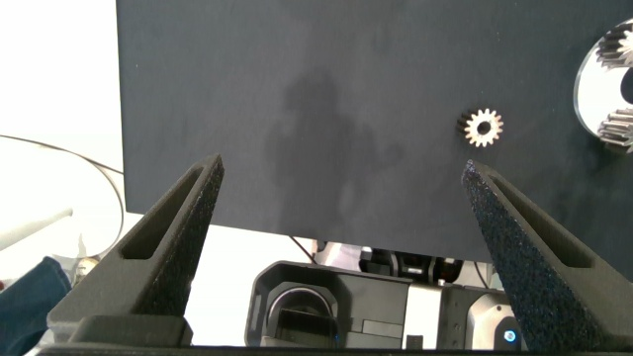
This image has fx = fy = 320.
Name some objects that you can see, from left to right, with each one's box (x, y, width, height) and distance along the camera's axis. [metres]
1. small metal gear: [457, 109, 46, 38]; 0.361 m
2. silver planetary gear carrier: [574, 19, 59, 135]; 0.357 m
3. small metal gear: [598, 109, 35, 45]; 0.345 m

